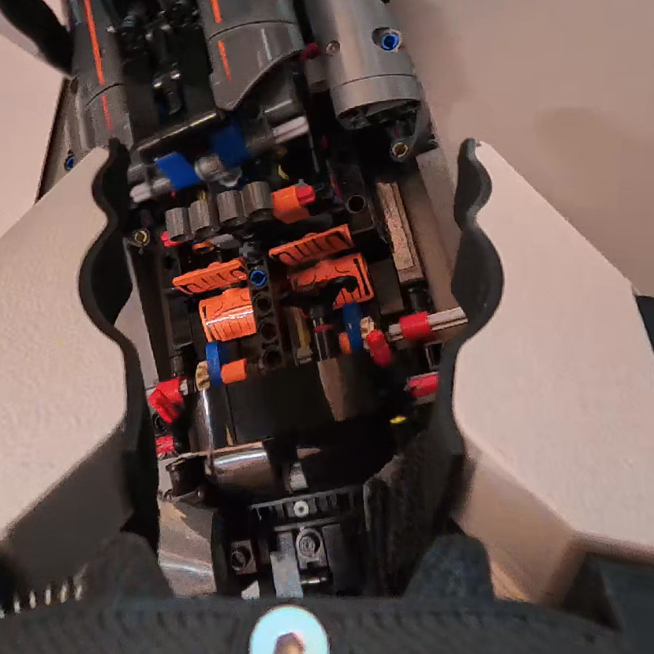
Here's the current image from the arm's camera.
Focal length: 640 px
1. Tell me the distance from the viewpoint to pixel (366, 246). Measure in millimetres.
193 millimetres
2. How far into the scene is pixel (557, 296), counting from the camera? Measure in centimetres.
9.2 centimetres
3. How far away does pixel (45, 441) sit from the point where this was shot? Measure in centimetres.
7.1 centimetres
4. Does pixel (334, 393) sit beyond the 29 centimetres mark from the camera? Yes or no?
No
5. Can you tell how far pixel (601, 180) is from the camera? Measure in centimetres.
19.4 centimetres
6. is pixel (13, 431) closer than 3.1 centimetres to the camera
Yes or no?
No
